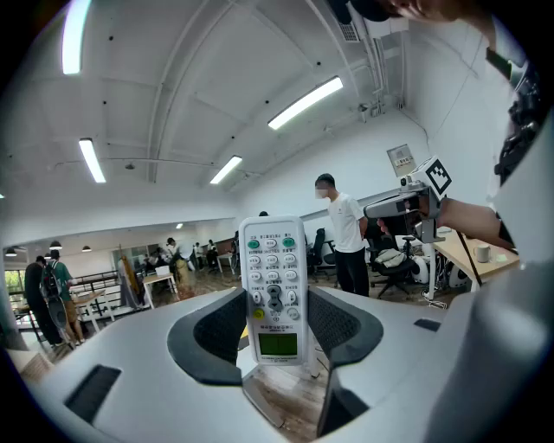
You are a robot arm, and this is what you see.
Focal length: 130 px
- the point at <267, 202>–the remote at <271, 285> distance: 3.967 m.
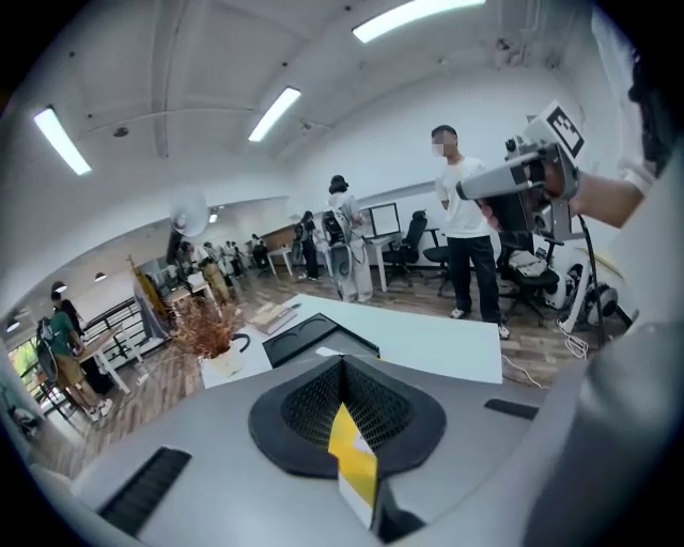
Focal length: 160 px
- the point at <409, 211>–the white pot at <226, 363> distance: 3.002 m.
